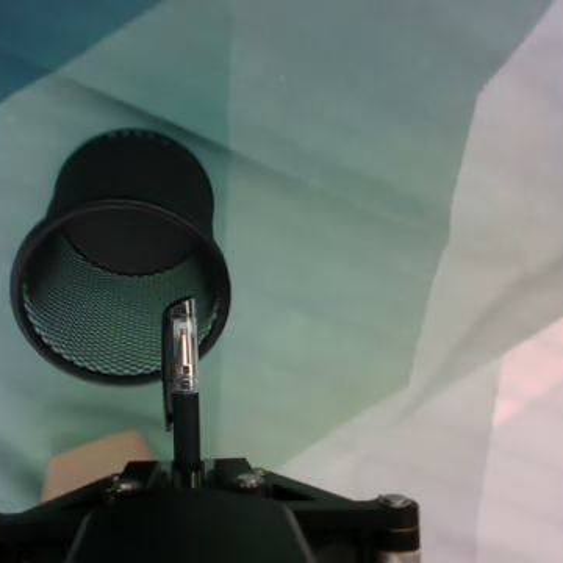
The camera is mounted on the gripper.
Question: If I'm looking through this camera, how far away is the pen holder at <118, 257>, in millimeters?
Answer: 383 mm

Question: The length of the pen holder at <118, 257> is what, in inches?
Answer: 4.8 in

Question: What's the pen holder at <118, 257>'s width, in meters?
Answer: 0.083 m

